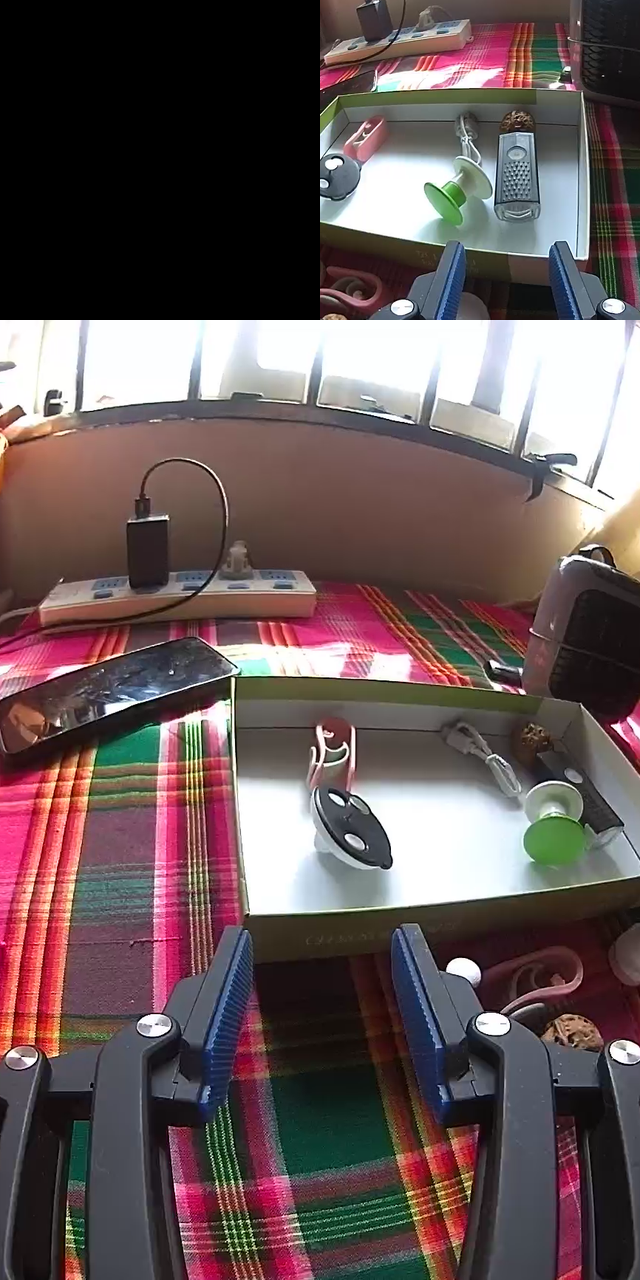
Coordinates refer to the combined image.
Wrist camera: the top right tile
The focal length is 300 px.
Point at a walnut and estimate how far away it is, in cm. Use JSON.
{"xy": [517, 121], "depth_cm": 22.4}
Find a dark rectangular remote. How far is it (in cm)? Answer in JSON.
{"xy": [516, 177], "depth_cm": 18.5}
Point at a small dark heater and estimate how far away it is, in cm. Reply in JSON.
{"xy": [635, 36], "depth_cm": 21.1}
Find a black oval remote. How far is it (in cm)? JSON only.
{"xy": [335, 177], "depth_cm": 21.0}
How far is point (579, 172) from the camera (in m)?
0.21
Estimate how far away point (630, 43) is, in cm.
21.7
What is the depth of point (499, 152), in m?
0.20
